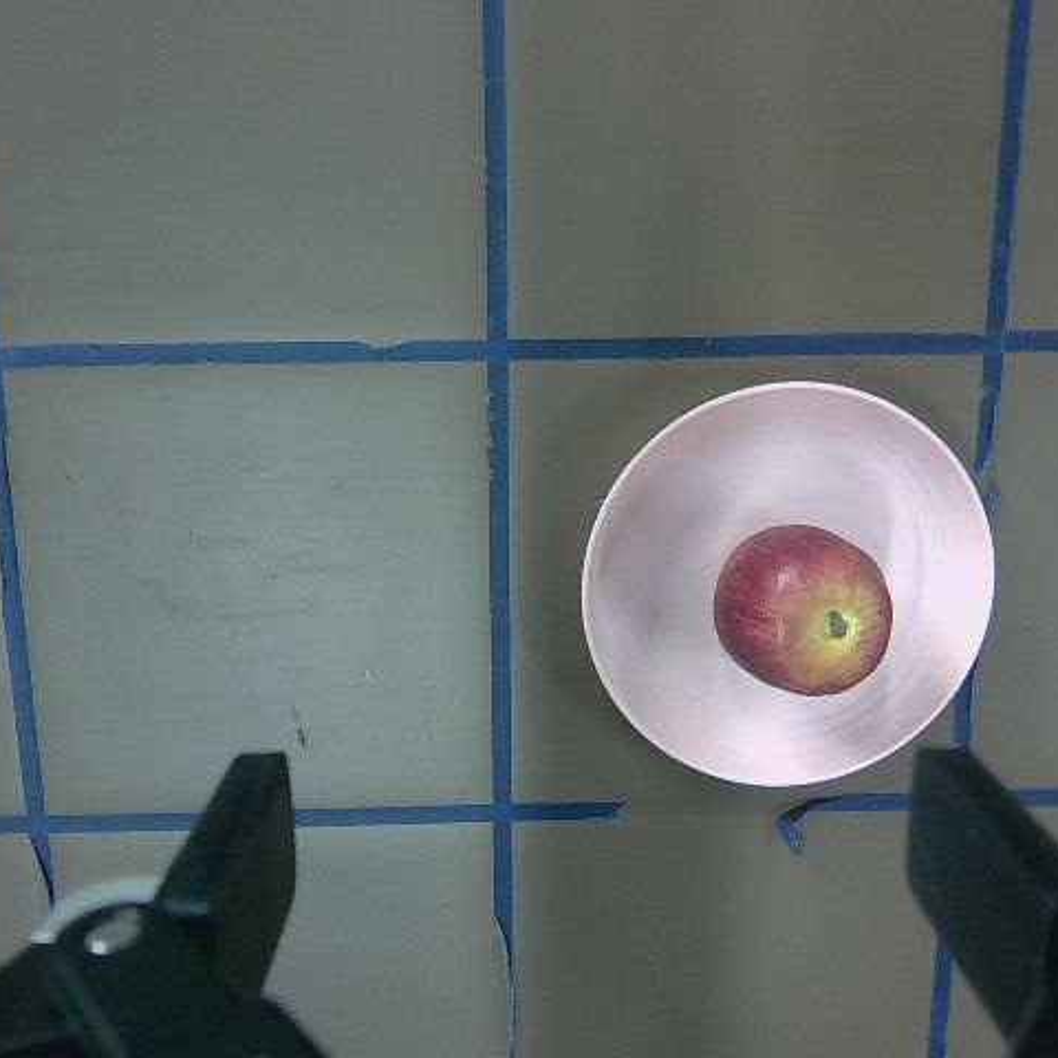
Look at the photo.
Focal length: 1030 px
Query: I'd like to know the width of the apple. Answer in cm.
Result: 7.6 cm
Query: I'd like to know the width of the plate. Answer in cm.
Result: 19.5 cm
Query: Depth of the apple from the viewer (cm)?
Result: 43.8 cm
